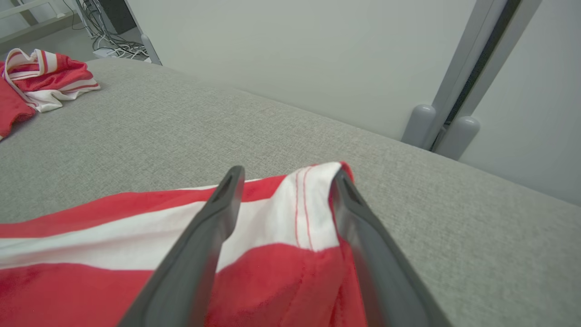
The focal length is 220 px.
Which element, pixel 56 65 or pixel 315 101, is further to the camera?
pixel 315 101

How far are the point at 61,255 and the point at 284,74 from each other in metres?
0.514

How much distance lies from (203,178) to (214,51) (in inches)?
23.39

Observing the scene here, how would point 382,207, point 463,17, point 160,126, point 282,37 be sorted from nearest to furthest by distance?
point 382,207
point 160,126
point 463,17
point 282,37

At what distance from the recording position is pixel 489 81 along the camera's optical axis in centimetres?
31.8

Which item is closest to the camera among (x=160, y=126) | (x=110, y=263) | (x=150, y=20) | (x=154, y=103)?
(x=110, y=263)

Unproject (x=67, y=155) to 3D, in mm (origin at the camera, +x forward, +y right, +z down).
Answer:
(197, -206, -5)

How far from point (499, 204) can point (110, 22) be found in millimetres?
2184

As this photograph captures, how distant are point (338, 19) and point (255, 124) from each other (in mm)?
294

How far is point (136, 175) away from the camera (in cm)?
17.3

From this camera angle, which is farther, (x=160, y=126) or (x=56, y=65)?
(x=56, y=65)

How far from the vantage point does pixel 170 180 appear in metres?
0.168

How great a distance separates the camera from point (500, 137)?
1.168ft

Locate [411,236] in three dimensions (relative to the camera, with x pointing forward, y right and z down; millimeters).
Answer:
(129, 71, 45)

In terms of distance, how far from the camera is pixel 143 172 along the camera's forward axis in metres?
0.175

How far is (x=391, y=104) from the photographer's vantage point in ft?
1.412

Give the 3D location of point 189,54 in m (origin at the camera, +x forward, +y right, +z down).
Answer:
(0.723, -0.333, -0.352)

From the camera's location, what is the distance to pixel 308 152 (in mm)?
185

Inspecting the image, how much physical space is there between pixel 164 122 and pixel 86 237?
0.452ft

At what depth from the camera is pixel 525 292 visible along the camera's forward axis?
0.105m

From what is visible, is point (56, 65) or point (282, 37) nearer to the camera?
point (56, 65)

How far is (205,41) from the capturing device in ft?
2.072

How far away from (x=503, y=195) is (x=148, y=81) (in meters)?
0.398
